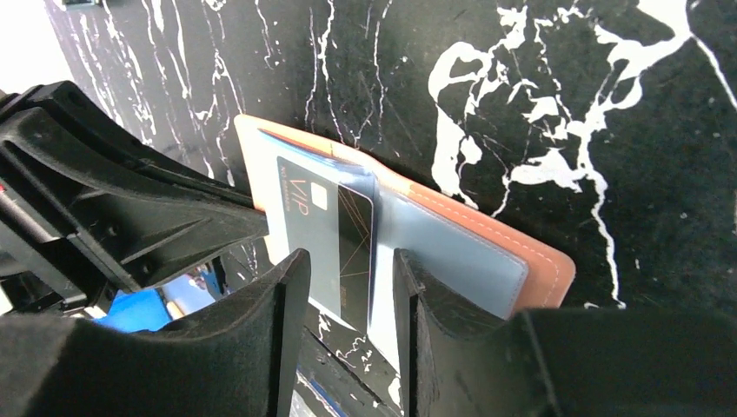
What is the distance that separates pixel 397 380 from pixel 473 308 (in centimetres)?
14.7

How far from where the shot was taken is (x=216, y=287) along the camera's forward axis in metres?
0.401

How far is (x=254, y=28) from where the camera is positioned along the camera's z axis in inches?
6.64

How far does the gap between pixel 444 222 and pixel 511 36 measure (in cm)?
6.0

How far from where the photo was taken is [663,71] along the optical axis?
0.077 m

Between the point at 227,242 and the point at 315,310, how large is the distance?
7.6 cm

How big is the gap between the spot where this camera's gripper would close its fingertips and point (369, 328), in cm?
5.5

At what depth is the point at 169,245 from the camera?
0.206m

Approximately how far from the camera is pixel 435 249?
136mm

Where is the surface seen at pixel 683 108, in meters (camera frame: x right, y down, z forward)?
(0.065, -0.022, 0.077)

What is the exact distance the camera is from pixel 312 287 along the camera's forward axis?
201mm

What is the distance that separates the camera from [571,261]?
10.7cm

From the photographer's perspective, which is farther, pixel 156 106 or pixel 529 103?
pixel 156 106

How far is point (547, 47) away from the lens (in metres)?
0.090

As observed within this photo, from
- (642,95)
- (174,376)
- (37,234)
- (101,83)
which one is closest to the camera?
(174,376)

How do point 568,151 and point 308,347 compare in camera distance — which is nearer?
point 568,151

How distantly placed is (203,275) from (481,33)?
1.332 feet

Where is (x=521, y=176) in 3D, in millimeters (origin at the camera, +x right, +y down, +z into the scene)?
(44, -10, 108)

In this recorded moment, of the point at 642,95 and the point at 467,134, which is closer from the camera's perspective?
the point at 642,95

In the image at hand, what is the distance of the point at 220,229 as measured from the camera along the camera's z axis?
0.683 feet

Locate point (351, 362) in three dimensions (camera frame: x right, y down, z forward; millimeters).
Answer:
(-12, 99, 249)

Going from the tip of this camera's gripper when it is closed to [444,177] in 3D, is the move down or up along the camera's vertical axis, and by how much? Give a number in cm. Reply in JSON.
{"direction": "up", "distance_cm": 2.9}

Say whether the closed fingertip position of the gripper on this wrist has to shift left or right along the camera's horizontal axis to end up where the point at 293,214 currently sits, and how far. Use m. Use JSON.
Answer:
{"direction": "left", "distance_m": 0.029}

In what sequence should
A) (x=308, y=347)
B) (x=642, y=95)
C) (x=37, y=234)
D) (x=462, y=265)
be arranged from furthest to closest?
(x=308, y=347)
(x=37, y=234)
(x=462, y=265)
(x=642, y=95)

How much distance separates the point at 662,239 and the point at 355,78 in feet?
0.348

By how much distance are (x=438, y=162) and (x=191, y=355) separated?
0.098 metres

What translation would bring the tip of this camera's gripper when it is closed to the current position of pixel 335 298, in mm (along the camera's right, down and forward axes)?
(-9, 26, 41)
